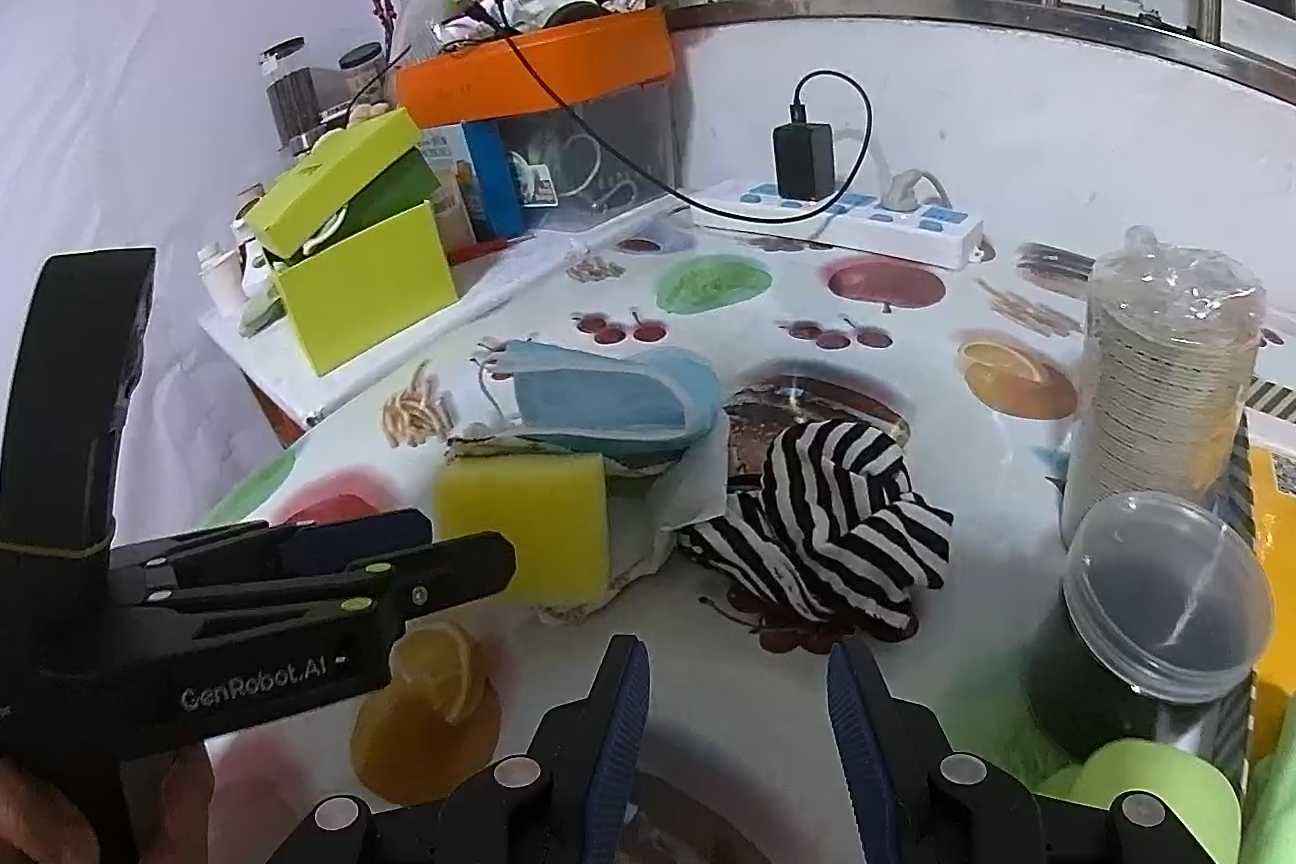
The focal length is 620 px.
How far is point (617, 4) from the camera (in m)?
0.44
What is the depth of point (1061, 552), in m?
0.22
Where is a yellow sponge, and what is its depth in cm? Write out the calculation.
Location: (544, 502)
Opposite edges: (520, 455), (523, 600)
Apparent size = √((523 - 520)² + (600 - 455)²) = 145 px
Physical size ≈ 4.9 cm
Depth = focal length × physical size / apparent size = 620 × 4.9 / 145 = 21.0 cm
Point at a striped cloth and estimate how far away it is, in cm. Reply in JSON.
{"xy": [833, 534], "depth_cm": 19.0}
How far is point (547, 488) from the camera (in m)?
0.19
